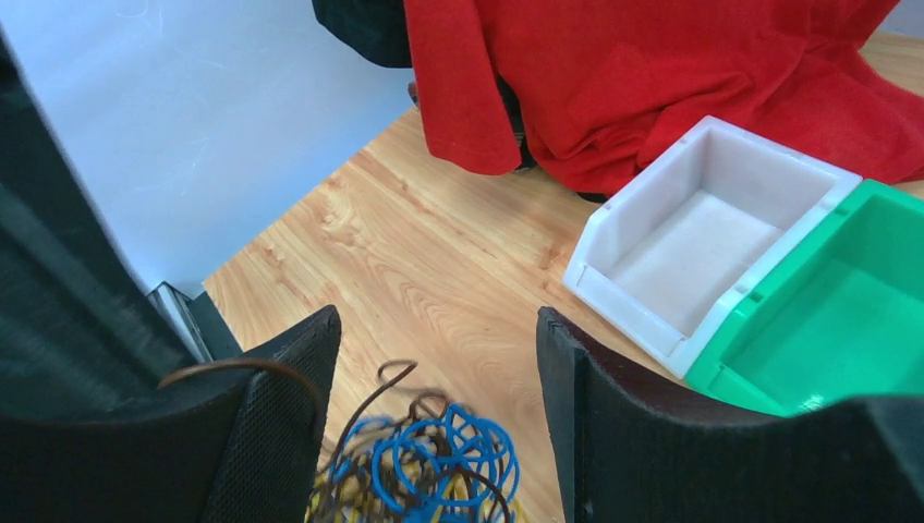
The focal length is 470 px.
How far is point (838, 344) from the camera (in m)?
0.34
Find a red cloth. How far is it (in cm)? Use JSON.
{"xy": [620, 70], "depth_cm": 40.5}
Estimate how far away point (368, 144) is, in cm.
63.7
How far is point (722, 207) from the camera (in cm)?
42.4
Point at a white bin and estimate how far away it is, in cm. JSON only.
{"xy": [694, 231], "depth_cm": 42.1}
